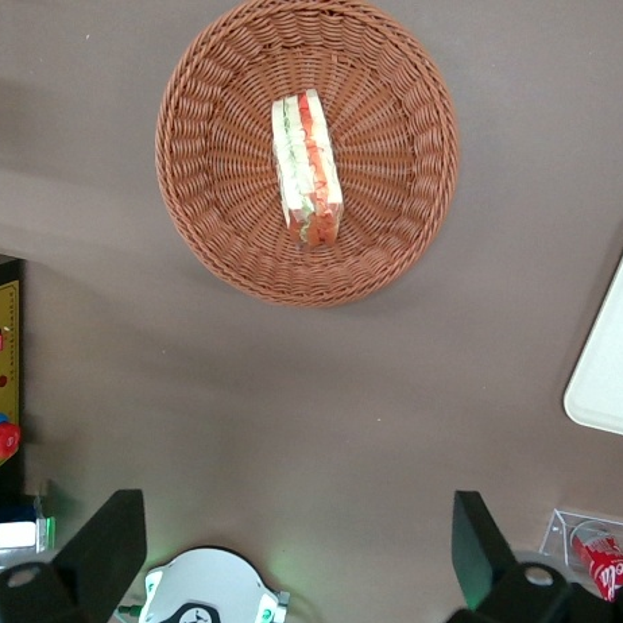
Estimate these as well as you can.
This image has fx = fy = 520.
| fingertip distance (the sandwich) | 13.9 in. |
